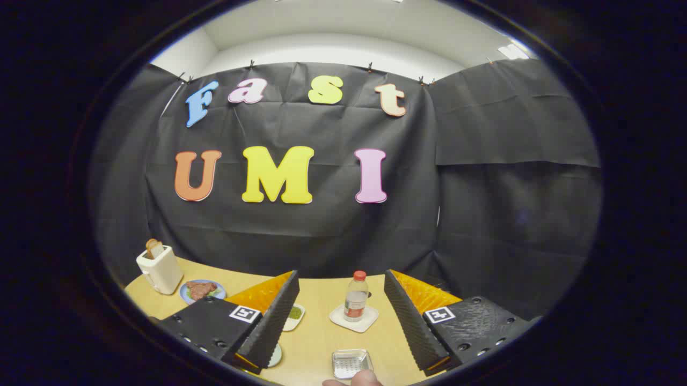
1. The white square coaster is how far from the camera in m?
0.372 m
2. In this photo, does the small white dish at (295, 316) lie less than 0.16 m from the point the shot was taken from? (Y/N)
N
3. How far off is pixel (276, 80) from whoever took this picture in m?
0.661 m
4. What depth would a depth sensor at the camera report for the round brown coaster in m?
not in this picture
